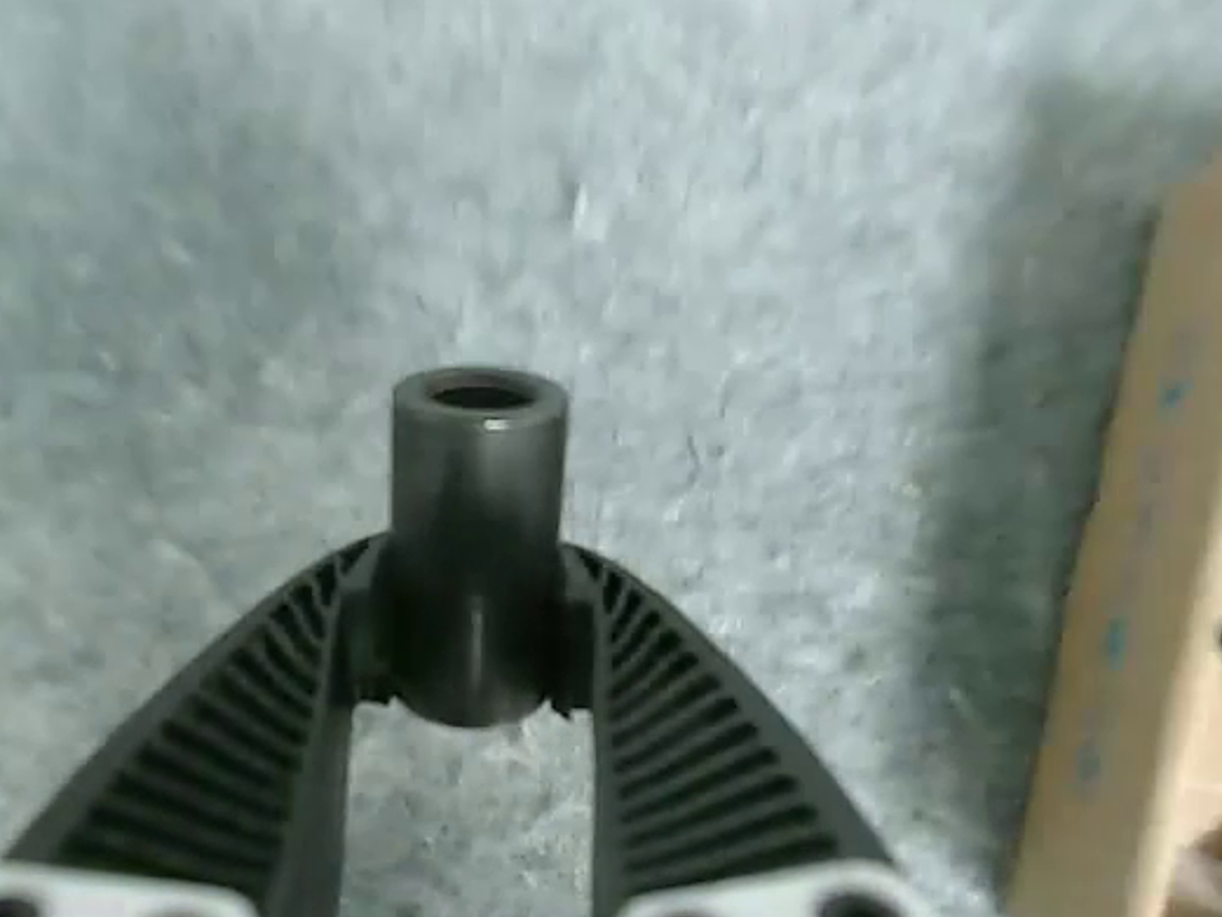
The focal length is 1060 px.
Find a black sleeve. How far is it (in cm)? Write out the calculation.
Position in the image: (479, 488)
Edges: (389, 541), (560, 552)
Size in the image = √((560 - 389)² + (552 - 541)²) = 171 px
True size ≈ 1.8 cm
Depth = focal length × true size / size in the image = 1060 × 1.8 / 171 = 11.2 cm
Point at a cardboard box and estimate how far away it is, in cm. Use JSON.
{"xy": [1134, 585], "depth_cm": 18.8}
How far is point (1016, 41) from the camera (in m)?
0.226
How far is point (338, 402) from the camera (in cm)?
23.9
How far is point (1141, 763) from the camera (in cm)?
17.0
